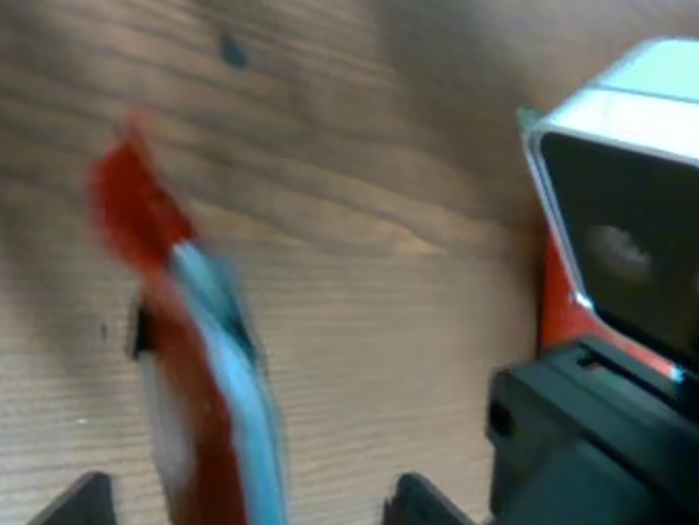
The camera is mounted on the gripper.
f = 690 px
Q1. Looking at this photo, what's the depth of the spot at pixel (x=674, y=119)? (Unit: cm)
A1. 8.7

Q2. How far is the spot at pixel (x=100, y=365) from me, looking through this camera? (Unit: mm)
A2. 231

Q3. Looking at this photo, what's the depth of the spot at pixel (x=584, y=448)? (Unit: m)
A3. 0.119

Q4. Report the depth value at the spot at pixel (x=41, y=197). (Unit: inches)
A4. 8.6

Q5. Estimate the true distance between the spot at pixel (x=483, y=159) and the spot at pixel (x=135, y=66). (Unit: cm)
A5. 21.8

